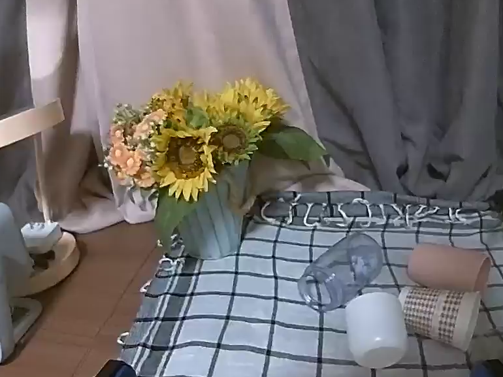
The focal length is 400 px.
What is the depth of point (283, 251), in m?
0.650
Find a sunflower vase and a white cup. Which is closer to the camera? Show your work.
Sunflower vase: pixel (210, 224), depth ≈ 59.2 cm
White cup: pixel (375, 330), depth ≈ 40.8 cm
Depths: 40.8 < 59.2
Answer: white cup
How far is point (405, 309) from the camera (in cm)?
46.0
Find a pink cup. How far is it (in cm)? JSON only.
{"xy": [447, 266], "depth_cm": 50.6}
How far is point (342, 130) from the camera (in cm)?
71.2
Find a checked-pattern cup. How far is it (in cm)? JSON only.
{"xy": [439, 315], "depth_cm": 43.1}
